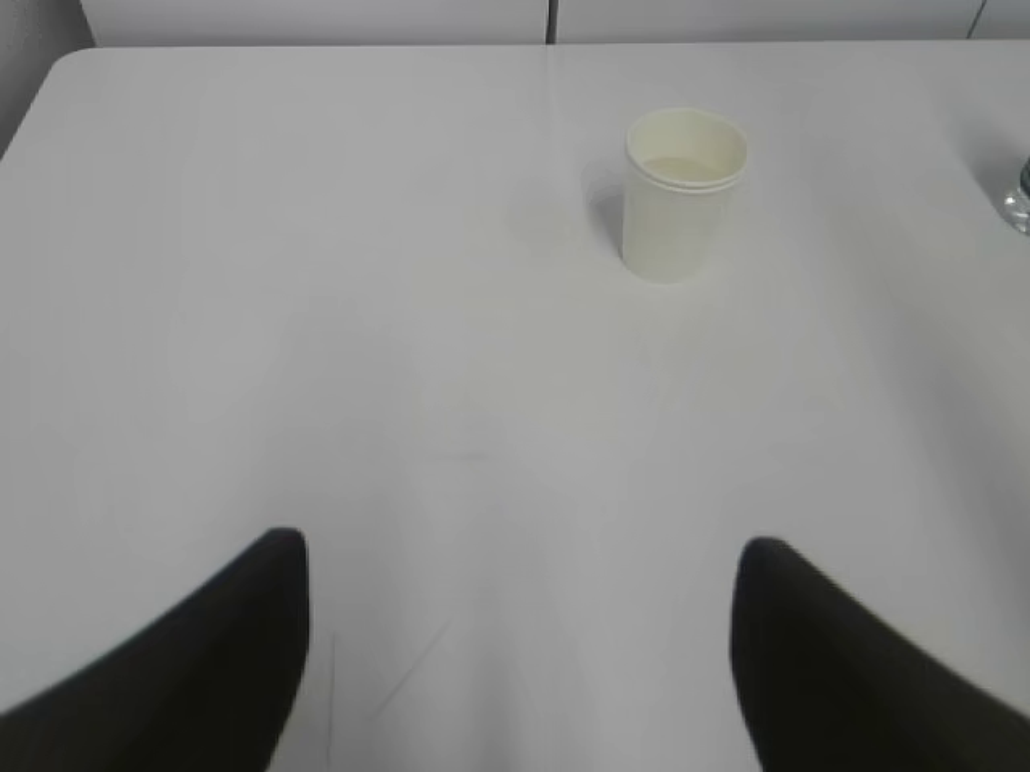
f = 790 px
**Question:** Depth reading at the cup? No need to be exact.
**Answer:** ~481 millimeters

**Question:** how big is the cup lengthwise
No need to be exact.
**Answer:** ~99 millimeters

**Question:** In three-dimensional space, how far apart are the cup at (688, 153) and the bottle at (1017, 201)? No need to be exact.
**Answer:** ~254 millimeters

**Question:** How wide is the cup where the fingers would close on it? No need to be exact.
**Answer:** ~58 millimeters

